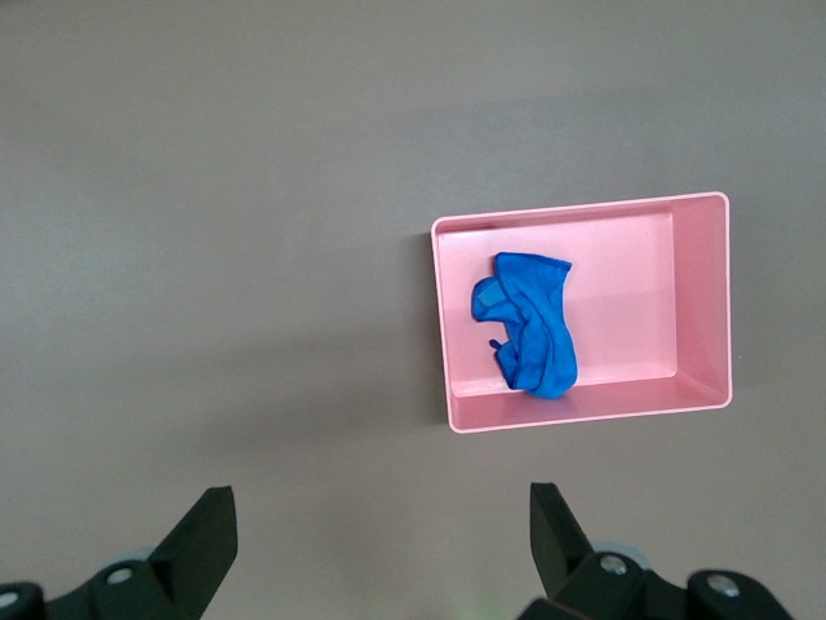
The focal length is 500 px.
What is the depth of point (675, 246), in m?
0.62
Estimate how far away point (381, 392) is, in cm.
65.6
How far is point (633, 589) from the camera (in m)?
0.10
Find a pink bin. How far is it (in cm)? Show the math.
Location: (704, 304)
Edges: (440, 326), (729, 299)
Size in pixels = sqrt((729 - 440)^2 + (326 - 299)^2) = 290 px
Actual size: about 33.1 cm
Distance from the camera = focal length * actual size / size in pixels = 500 * 33.1 / 290 = 57.1 cm
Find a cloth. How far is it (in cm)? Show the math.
Location: (529, 324)
Edges: (519, 253), (527, 393)
Size in pixels = sqrt((527 - 519)^2 + (393 - 253)^2) = 140 px
Actual size: about 17.2 cm
Distance from the camera = focal length * actual size / size in pixels = 500 * 17.2 / 140 = 61.4 cm
